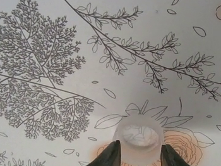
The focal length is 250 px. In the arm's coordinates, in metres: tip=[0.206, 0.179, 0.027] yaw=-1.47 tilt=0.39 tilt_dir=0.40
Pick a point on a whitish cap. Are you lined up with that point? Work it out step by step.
Whitish cap: at (138, 135)
Where the gripper would land: (143, 134)
Offset right in the image ~ -0.004 m
Offset up in the image ~ -0.001 m
Image right, in the arm's axes = (cos(yaw), sin(yaw)) = (cos(-1.47), sin(-1.47)) = (0.101, -0.995)
Image up, in the arm's axes = (-sin(yaw), cos(yaw)) = (0.995, 0.101)
Move = offset right * image right + offset up * image up = -0.004 * (0.101, -0.995) + (-0.001) * (0.995, 0.101) = (-0.001, 0.004) m
Target = tip + move = (0.206, 0.179) + (-0.001, 0.004) = (0.205, 0.183) m
Distance to move = sqrt((-0.001)**2 + 0.004**2) = 0.004 m
Lined up (within 0.02 m)? 0.004 < 0.02, so yes
